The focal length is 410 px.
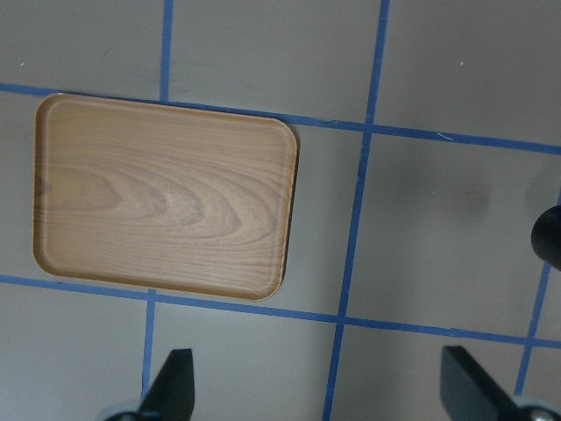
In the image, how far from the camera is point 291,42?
0.470 meters

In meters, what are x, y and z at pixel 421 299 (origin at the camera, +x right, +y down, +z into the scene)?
(0.175, 0.110, 0.514)

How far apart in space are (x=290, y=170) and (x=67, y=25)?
310 millimetres

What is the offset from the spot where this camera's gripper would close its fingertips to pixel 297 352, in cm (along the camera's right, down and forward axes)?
(0.7, 12.4, 36.8)

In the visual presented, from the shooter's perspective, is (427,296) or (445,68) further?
(427,296)

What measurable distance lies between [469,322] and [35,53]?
2.044ft

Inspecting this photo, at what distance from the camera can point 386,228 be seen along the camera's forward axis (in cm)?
50.1

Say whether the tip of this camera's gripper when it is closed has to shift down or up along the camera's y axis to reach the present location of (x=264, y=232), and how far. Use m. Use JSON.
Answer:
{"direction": "up", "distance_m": 0.032}

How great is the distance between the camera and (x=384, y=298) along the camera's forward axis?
51.4 cm

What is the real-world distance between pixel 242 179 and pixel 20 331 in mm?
357

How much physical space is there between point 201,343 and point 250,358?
0.067 metres

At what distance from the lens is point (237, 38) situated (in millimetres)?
471

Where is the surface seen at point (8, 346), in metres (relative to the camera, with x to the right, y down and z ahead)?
(-0.364, 0.179, 0.536)

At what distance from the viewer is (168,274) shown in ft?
1.686

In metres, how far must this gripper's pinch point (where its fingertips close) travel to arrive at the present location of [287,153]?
0.351

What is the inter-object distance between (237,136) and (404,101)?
0.202 m

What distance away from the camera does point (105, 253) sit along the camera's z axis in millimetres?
511

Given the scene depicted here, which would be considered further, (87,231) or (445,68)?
(87,231)

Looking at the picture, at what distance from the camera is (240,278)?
1.680ft

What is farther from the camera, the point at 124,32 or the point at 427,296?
the point at 427,296

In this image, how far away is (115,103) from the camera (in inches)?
19.02

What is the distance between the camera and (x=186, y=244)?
0.507m

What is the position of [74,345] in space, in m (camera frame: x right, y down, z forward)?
(-0.273, 0.175, 0.533)

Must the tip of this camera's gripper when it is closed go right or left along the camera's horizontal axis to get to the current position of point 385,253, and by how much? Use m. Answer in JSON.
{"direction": "right", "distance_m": 0.115}
